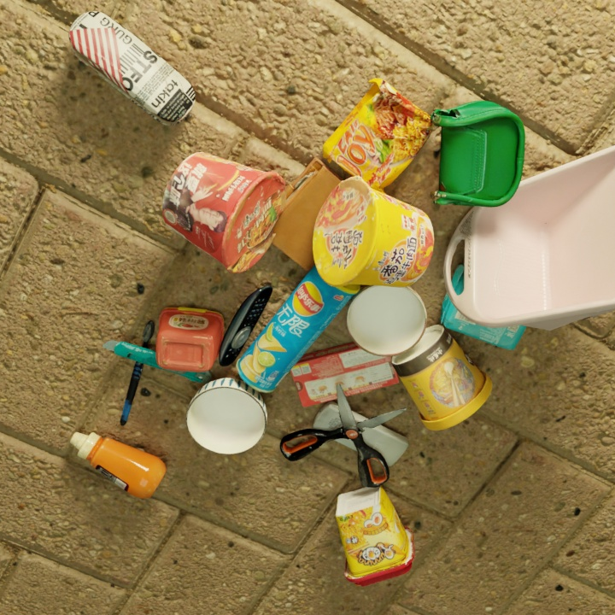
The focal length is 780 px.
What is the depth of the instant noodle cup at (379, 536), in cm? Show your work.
Edges: (374, 487), (374, 583)
True size ≈ 15.4 cm
Size in the image = 583 - 487 = 96 px
Depth = focal length × true size / size in the image = 780 × 15.4 / 96 = 125.1 cm
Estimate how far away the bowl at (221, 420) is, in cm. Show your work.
Edges: (186, 415), (267, 415)
True size ≈ 12.0 cm
Size in the image = 267 - 186 = 81 px
Depth = focal length × true size / size in the image = 780 × 12.0 / 81 = 115.6 cm
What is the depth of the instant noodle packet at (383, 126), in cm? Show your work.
Edges: (405, 97), (349, 174)
True size ≈ 12.5 cm
Size in the image = √((405 - 349)² + (174 - 97)²) = 95 px
Depth = focal length × true size / size in the image = 780 × 12.5 / 95 = 102.6 cm
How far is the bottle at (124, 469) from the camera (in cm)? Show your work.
Edges: (69, 440), (161, 480)
True size ≈ 15.3 cm
Size in the image = √((161 - 69)² + (480 - 440)²) = 100 px
Depth = focal length × true size / size in the image = 780 × 15.3 / 100 = 119.3 cm
